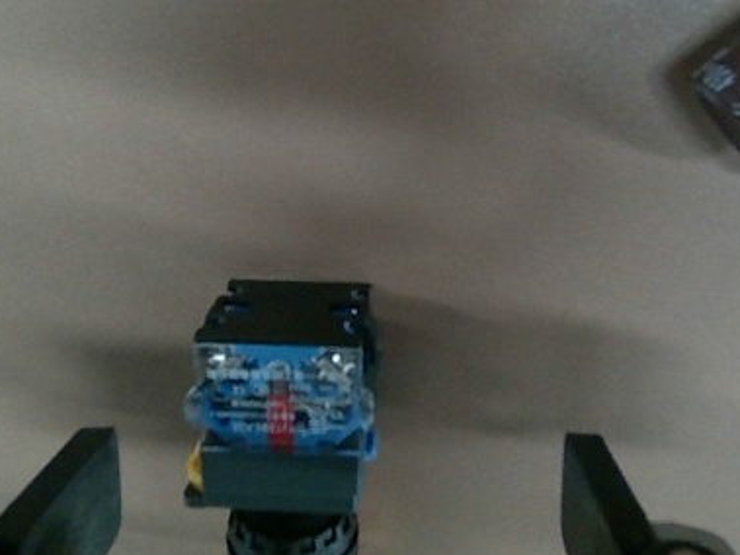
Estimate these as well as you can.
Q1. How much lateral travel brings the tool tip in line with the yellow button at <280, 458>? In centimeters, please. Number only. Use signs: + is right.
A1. -1.3

